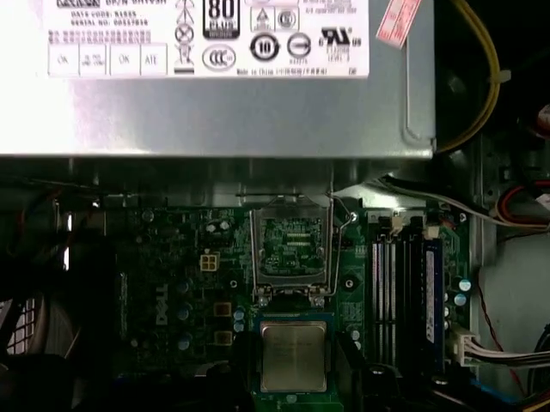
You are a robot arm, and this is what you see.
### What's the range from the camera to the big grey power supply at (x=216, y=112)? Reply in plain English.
Roughly 81 millimeters from the viewpoint.

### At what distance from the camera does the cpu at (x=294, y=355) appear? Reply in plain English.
Around 152 millimeters.

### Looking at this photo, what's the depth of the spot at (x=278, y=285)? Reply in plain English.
It's about 217 millimeters away.

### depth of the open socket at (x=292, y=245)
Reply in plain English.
I'd say 223 millimeters.

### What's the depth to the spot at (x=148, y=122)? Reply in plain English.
Estimated at 81 millimeters.

